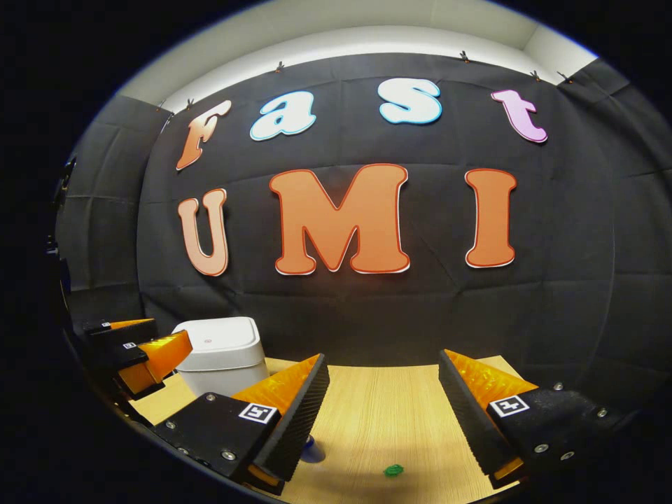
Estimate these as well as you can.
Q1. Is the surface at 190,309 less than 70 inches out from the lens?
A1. yes

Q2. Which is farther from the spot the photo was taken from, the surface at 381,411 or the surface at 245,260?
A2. the surface at 245,260

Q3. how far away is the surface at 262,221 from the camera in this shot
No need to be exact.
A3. 26 inches

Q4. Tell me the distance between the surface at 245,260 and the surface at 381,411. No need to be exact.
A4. 24 inches

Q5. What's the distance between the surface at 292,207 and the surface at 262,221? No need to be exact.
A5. 4 inches

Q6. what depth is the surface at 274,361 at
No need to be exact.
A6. 28 inches

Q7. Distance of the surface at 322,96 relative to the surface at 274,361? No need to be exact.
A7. 41 inches

